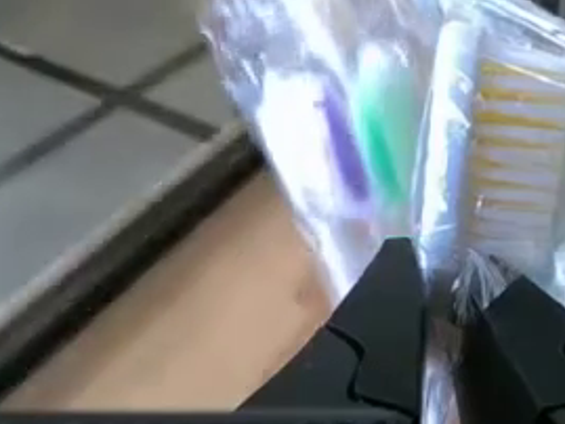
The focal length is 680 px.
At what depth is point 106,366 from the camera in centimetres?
31.3

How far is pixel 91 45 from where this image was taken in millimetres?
2374

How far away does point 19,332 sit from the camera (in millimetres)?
319

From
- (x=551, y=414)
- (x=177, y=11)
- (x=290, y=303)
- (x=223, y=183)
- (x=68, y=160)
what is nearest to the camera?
(x=551, y=414)

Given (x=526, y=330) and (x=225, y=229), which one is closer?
(x=526, y=330)

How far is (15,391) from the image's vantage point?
1.015ft

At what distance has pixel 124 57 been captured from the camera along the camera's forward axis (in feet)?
7.502

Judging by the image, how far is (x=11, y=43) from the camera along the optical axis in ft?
8.008

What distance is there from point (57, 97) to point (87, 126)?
215 millimetres

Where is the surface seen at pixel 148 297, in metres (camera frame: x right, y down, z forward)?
(-0.063, 0.040, 0.341)

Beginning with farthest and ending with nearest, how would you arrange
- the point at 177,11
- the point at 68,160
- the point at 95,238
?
the point at 177,11 > the point at 68,160 > the point at 95,238

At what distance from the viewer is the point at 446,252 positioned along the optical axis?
0.093 meters

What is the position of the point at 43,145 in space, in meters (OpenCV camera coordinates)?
(-0.651, -0.186, 1.959)

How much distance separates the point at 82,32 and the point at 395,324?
2.558 meters

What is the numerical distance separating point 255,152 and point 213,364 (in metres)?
0.138

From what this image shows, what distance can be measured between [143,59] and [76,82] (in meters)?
0.220

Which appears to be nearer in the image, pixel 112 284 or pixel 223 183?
pixel 112 284

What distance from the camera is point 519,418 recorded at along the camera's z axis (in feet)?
0.207

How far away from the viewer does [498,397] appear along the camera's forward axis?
6.9 cm

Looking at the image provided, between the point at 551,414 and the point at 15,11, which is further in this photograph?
the point at 15,11

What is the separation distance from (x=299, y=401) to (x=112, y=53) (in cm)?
239.1

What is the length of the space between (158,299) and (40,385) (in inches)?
2.41

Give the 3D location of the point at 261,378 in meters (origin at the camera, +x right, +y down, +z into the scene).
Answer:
(-0.008, 0.070, 0.296)
